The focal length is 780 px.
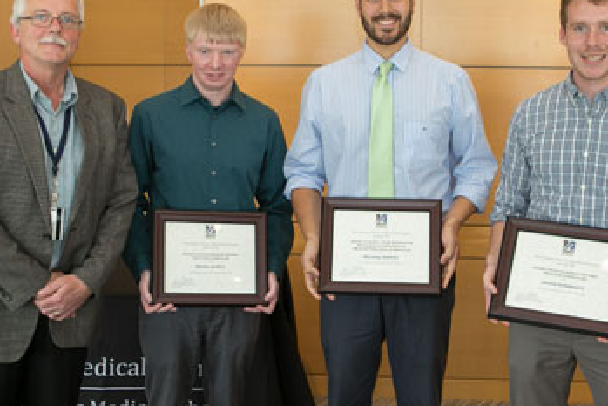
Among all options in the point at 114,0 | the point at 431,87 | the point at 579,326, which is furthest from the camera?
the point at 114,0

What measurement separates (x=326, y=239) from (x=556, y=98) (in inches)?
31.3

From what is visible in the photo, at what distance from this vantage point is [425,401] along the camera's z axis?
8.24 feet

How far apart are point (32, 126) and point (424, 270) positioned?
119 cm

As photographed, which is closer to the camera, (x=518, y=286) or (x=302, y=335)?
(x=518, y=286)

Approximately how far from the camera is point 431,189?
2556 millimetres

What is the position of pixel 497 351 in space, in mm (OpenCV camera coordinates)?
(1003, 765, 4070)

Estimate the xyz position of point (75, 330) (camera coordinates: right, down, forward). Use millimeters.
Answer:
(-644, 358, 2245)

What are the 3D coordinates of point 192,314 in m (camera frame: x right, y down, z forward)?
(-0.35, 0.35, 2.47)

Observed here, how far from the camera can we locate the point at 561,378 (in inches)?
90.3

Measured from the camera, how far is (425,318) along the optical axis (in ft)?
8.11

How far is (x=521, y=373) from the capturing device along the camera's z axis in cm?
230

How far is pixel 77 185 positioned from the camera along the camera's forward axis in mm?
2193

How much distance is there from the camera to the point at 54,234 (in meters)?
2.18

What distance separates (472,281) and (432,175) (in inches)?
62.9

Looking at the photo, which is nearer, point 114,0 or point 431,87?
point 431,87

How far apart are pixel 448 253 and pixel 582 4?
0.82 m

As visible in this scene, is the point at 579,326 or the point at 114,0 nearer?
the point at 579,326

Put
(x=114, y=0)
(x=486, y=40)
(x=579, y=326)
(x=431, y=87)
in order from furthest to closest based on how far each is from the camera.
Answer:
(x=114, y=0)
(x=486, y=40)
(x=431, y=87)
(x=579, y=326)

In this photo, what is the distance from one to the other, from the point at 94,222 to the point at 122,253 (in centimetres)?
23

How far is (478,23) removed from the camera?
12.5ft

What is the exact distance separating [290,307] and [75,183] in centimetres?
120

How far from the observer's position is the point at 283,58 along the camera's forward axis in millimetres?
3922
